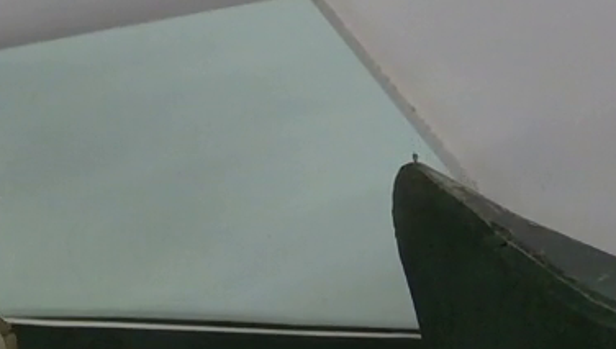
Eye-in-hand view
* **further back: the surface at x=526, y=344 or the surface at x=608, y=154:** the surface at x=608, y=154
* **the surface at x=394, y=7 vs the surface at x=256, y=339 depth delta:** 222 millimeters
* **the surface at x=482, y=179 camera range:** 775 millimeters
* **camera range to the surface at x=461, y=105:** 768 millimeters
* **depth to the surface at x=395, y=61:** 835 millimeters
